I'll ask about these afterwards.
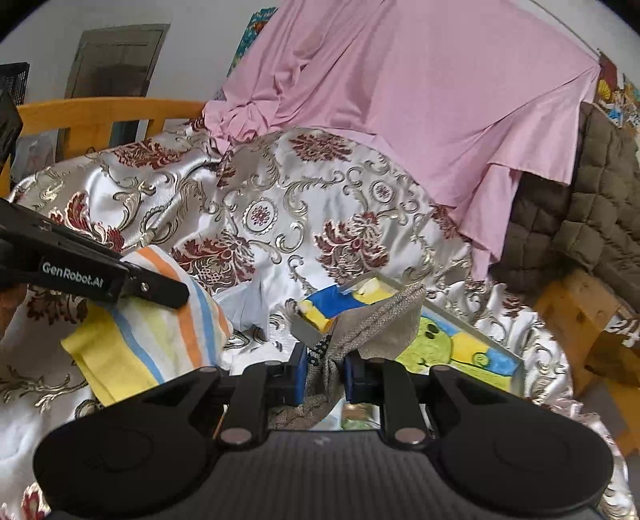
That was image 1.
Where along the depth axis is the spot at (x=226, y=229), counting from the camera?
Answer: around 47.9 cm
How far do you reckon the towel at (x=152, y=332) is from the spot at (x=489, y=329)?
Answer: around 56.2 cm
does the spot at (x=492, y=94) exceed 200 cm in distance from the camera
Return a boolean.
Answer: false
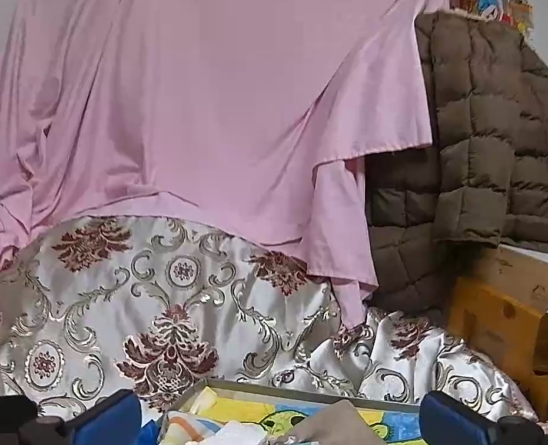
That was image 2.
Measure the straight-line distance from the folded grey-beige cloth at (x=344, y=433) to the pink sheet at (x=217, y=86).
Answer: around 90.0 cm
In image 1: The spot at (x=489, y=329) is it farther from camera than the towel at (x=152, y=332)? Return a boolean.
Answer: true
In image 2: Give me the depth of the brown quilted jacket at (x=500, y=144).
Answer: around 66.3 cm
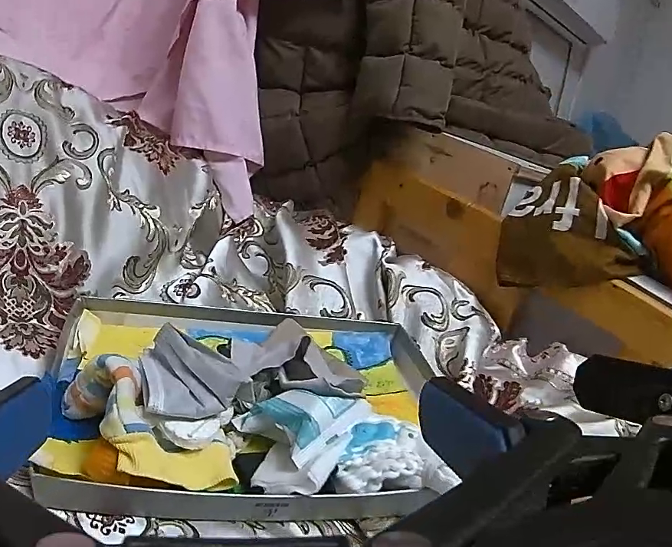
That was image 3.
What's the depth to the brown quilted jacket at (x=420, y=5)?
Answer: around 72.8 cm
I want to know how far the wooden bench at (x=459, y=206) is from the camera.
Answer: around 73.8 cm
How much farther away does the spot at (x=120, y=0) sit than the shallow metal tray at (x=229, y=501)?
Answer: around 52.1 cm
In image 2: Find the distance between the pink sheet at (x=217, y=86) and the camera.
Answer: around 109.7 cm
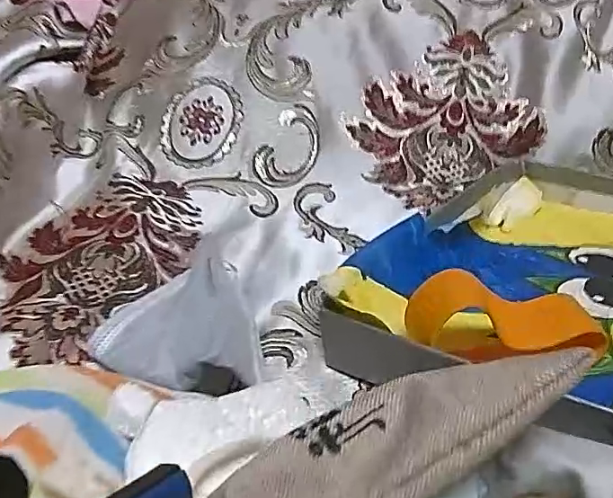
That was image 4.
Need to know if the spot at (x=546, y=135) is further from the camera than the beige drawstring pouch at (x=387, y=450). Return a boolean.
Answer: true
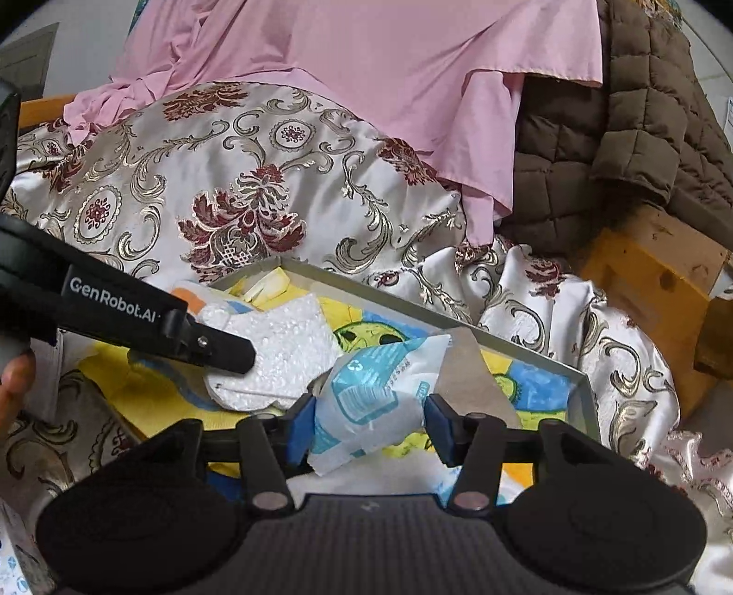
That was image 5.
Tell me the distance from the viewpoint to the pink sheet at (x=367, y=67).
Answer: around 69.3 cm
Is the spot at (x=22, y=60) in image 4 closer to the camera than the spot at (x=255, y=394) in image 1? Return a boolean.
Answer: false
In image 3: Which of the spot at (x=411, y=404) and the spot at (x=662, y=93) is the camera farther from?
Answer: the spot at (x=662, y=93)
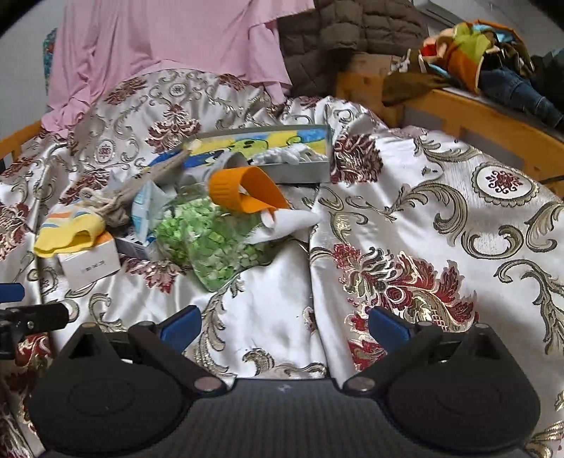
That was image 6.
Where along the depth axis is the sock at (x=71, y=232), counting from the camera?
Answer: around 22.9 cm
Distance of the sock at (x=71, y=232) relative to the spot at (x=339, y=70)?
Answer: around 82.0 cm
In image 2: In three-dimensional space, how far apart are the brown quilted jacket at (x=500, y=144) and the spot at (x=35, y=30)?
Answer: around 119.8 cm
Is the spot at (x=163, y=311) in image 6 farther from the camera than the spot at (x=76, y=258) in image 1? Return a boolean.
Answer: true
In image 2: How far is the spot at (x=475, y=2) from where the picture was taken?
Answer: around 116.9 cm
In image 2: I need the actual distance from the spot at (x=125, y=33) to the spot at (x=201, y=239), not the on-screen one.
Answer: around 65.5 cm
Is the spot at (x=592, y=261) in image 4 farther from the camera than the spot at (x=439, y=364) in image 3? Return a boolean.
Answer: false
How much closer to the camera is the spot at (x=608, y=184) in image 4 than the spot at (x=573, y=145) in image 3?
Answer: 48.2 cm
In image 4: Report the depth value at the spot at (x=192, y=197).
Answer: around 45.1 cm
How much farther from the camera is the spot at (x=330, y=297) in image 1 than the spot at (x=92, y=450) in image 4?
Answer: 24.7 cm
